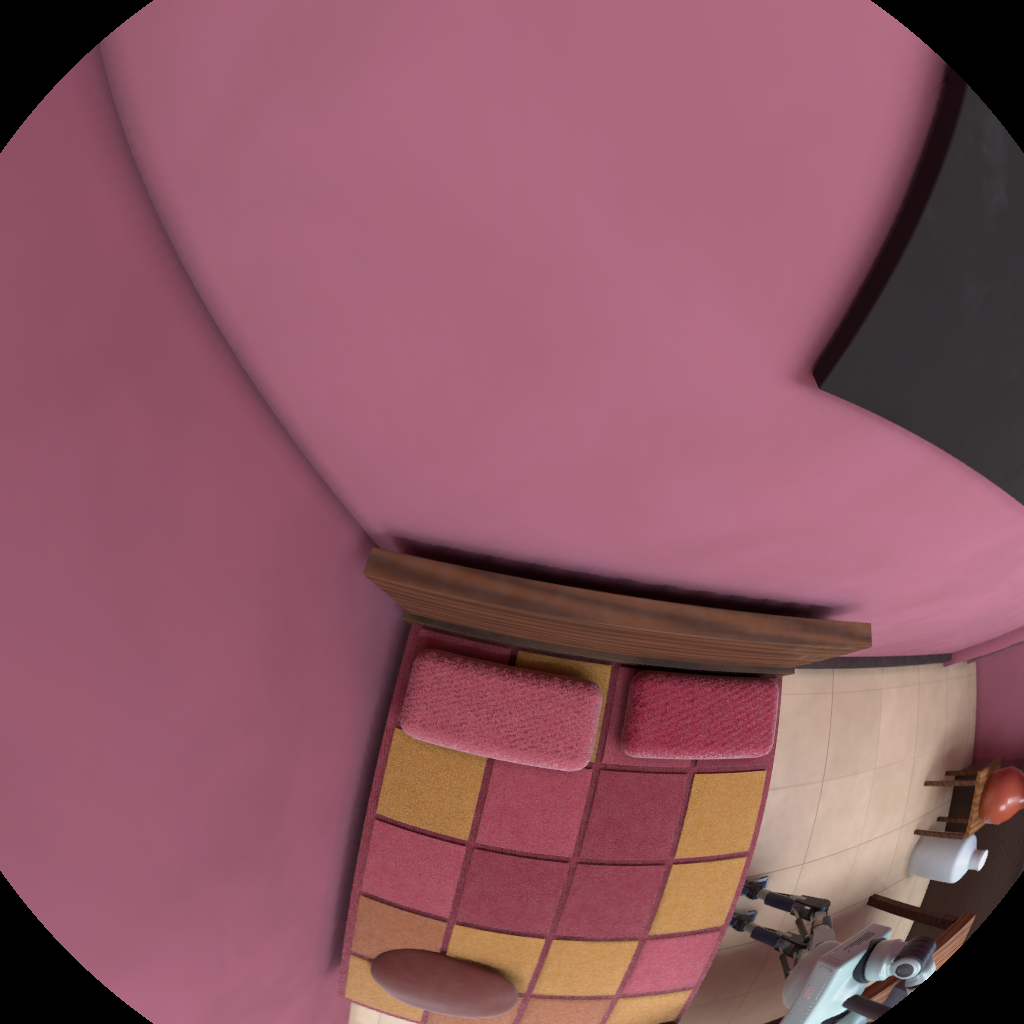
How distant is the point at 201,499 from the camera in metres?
0.344

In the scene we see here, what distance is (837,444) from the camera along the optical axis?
28.3 centimetres

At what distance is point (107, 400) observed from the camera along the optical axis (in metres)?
0.190

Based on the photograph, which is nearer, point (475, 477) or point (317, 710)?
point (475, 477)

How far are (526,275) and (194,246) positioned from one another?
1.090 feet

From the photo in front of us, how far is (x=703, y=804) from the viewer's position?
73.3 centimetres

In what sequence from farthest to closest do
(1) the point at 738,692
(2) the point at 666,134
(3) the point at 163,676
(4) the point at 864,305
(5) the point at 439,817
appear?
(1) the point at 738,692 → (5) the point at 439,817 → (3) the point at 163,676 → (4) the point at 864,305 → (2) the point at 666,134

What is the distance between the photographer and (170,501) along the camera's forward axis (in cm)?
29.6

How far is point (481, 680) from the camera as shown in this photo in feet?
2.795

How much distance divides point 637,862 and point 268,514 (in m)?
1.204

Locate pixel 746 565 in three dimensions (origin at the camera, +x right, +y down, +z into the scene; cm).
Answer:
(41.3, 9.4, 57.1)

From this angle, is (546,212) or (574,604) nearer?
(546,212)

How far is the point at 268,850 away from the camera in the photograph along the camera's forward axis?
16.34 inches

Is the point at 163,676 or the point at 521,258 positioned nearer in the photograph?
the point at 521,258

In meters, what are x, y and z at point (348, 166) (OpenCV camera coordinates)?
(-0.111, -0.235, 0.162)

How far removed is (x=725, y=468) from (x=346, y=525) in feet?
2.220

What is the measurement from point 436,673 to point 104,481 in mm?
807

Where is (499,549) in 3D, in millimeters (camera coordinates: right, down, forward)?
(-24, 73, 726)

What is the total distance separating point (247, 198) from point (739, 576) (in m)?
0.868

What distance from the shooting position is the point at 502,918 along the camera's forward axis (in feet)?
1.952

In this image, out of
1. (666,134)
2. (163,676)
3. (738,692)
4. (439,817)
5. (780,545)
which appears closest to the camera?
(666,134)

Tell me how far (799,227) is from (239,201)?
413 millimetres

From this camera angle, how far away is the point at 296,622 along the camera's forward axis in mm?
575
